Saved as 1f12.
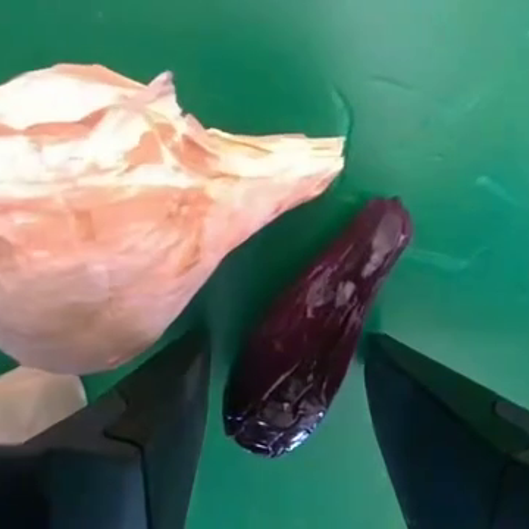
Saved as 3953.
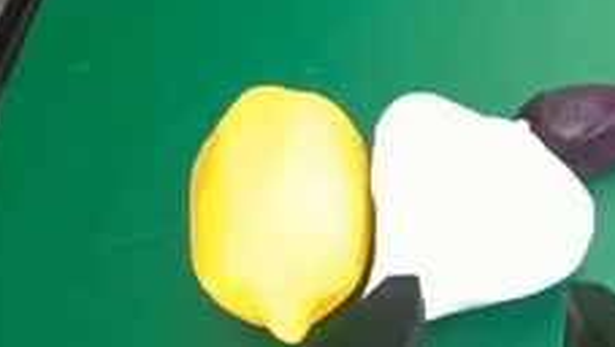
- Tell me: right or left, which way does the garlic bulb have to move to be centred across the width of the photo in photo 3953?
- left
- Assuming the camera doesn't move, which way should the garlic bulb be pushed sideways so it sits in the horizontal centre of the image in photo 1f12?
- right
